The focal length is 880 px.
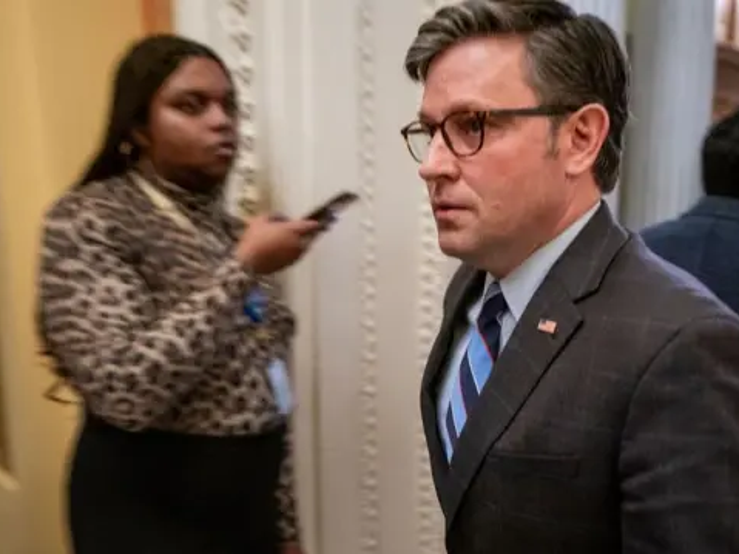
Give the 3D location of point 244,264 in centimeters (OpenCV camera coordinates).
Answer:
(-17, -2, 122)

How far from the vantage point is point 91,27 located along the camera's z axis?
5.78 ft

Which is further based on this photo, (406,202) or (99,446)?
(406,202)

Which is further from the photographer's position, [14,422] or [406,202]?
[14,422]

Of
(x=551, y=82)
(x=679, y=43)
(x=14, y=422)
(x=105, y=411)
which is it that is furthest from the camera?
(x=679, y=43)

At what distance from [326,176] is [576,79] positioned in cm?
82

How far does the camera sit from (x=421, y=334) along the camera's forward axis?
5.48 feet

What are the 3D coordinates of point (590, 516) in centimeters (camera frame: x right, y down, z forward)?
(19, 21, 76)

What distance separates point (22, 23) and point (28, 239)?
0.45 metres

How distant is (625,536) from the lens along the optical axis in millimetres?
739

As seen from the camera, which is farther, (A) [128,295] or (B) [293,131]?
(B) [293,131]

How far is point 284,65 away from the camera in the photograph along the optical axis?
5.15 ft

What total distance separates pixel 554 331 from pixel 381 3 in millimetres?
944

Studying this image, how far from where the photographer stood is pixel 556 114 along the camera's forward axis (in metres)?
0.82

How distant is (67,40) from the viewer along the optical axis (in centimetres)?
175

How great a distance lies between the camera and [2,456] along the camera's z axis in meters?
2.17

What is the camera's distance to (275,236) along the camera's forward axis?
1.25 metres

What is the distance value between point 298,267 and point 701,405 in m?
1.02

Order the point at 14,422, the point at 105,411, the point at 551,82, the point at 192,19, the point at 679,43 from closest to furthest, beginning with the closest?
the point at 551,82 → the point at 105,411 → the point at 192,19 → the point at 14,422 → the point at 679,43

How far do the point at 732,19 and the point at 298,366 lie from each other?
3124mm

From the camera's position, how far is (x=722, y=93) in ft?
12.3

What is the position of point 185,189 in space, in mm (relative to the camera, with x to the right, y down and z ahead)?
(-276, -132, 1331)

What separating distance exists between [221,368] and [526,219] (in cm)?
59
